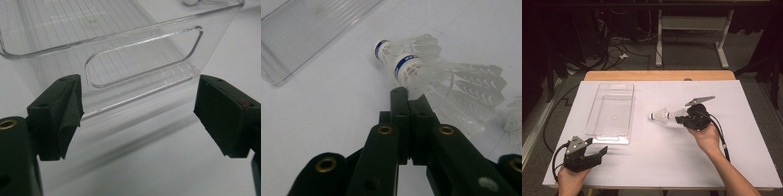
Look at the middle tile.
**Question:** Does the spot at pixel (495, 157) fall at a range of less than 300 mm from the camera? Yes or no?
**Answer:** Yes.

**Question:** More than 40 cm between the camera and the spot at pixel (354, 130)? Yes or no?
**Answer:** No.

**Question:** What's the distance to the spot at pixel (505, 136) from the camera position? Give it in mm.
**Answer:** 161 mm.

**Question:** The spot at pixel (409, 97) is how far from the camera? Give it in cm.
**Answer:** 10.2 cm.

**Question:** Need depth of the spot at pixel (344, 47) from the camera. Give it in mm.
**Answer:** 248 mm.

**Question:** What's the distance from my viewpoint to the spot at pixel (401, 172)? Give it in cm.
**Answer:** 16.2 cm.

